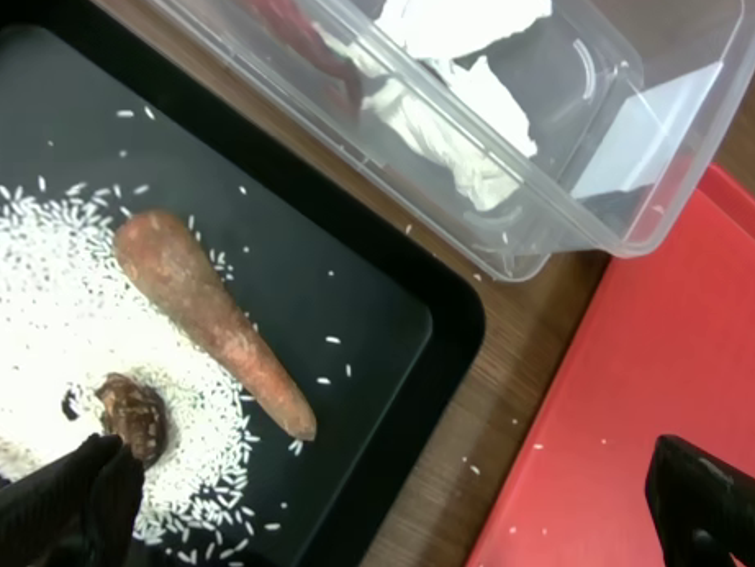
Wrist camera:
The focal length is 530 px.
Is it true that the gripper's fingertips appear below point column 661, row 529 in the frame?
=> No.
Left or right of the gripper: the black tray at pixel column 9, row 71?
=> Easy: left.
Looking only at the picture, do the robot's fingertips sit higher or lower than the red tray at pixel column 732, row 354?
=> In the picture, the robot's fingertips appear lower than the red tray at pixel column 732, row 354.
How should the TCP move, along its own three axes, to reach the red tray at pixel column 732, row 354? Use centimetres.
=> The TCP reaches the red tray at pixel column 732, row 354 after a tool-frame translation of 23.4 cm right, 13.7 cm down and 23.2 cm forward.
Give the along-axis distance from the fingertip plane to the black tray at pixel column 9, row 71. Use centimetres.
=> Approx. 17.7 cm.
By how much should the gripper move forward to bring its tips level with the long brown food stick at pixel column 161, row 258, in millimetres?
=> 128 mm more.
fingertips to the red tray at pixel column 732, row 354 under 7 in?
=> No
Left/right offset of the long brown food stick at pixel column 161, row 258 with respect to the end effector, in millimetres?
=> For the long brown food stick at pixel column 161, row 258: 95 mm left.
